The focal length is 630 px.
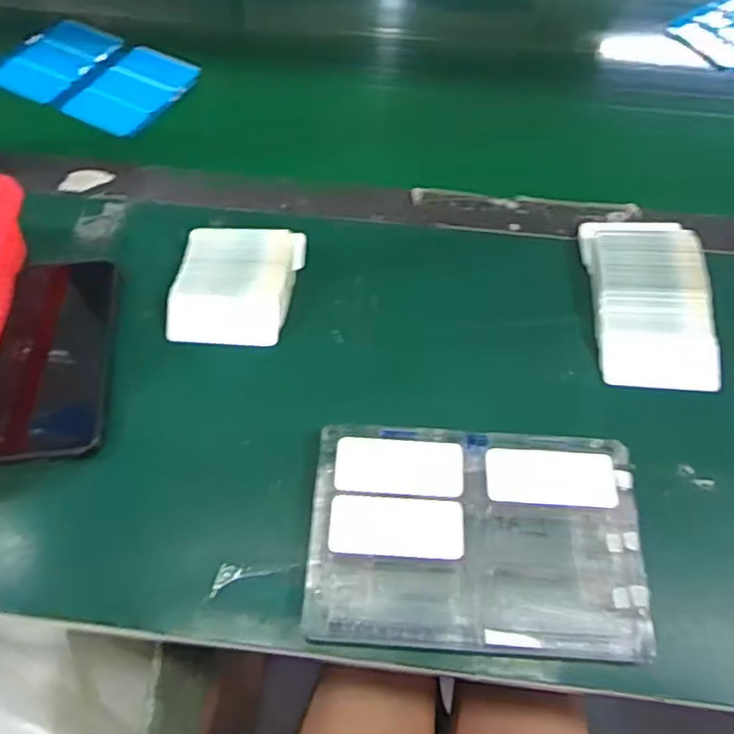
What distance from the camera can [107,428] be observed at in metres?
0.448

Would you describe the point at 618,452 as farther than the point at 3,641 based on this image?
No

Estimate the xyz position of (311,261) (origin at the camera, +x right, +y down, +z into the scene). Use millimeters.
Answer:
(-46, -88, 525)

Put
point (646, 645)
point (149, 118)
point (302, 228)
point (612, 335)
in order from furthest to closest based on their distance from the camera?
point (149, 118)
point (302, 228)
point (612, 335)
point (646, 645)

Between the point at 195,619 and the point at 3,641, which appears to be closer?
the point at 195,619

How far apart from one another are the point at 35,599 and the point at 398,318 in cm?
31.4

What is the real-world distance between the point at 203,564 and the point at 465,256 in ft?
1.025

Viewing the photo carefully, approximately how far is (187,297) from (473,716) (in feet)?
1.479

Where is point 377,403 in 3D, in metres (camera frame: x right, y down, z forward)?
(0.008, 0.028, 0.480)

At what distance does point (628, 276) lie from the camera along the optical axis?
496 millimetres

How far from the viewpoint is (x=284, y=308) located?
496 mm

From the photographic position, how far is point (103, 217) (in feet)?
1.824

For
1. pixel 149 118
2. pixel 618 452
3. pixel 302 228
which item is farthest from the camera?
pixel 149 118

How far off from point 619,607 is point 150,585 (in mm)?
290

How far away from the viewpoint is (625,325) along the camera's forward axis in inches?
19.05

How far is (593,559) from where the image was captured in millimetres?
404

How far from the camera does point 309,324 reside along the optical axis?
0.496 meters

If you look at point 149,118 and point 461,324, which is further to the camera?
point 149,118

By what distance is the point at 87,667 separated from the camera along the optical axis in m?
0.670

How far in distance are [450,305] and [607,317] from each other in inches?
4.74

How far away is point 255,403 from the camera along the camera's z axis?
1.501 feet

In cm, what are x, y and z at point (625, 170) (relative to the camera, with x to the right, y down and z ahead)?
(43.6, -33.3, 107.1)

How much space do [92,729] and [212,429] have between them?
1.428 feet
